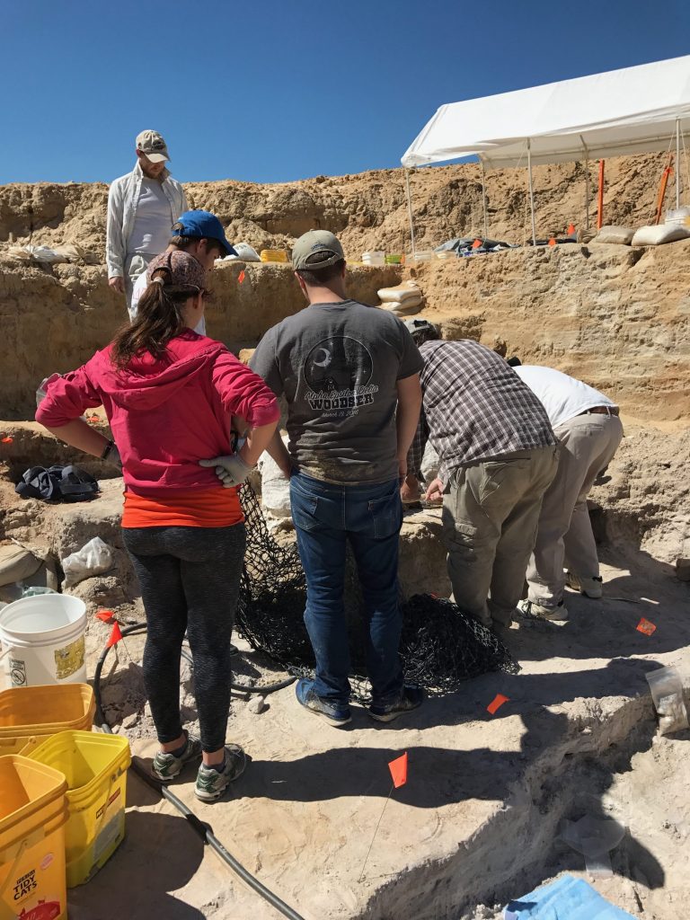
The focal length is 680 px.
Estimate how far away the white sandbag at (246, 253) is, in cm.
895.3
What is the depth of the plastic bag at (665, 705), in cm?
345.7
